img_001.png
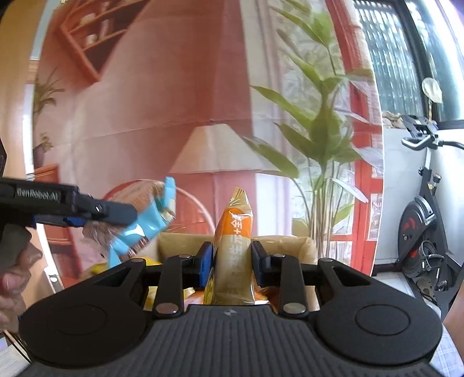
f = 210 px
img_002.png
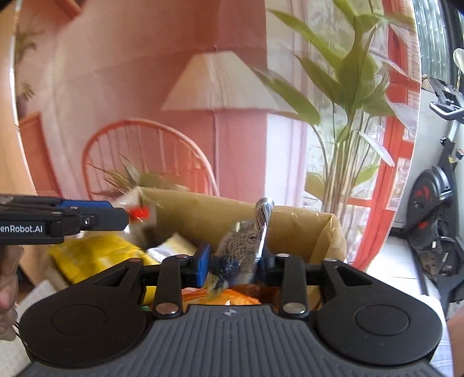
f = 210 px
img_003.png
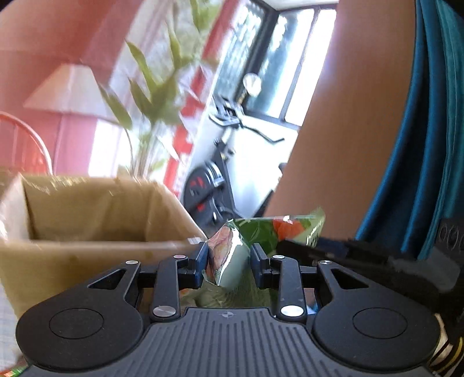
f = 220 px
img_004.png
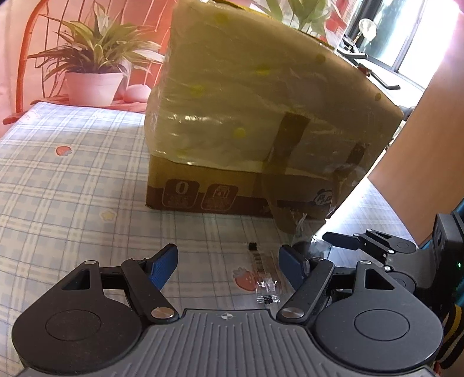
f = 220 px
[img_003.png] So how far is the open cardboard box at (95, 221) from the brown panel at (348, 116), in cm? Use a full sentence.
Taking depth into account, the open cardboard box at (95, 221) and the brown panel at (348, 116) are 64.1 centimeters apart.
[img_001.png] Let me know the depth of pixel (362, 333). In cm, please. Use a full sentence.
Pixel (362, 333) is at a depth of 4.0 centimeters.
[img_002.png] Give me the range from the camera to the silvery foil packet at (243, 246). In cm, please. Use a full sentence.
The range from the camera to the silvery foil packet at (243, 246) is 11.2 centimeters.
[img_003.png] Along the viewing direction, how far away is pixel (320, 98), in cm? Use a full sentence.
Pixel (320, 98) has a depth from the camera of 55.5 centimeters.
